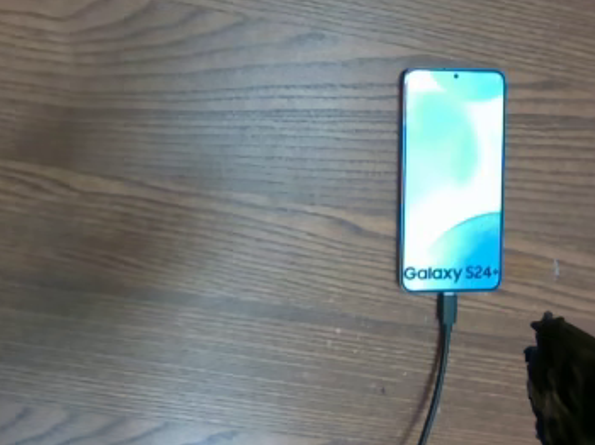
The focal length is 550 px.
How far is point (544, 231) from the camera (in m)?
0.406
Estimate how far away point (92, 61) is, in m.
0.366
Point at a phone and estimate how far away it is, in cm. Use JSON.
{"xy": [454, 97], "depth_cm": 38.6}
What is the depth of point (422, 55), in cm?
39.2
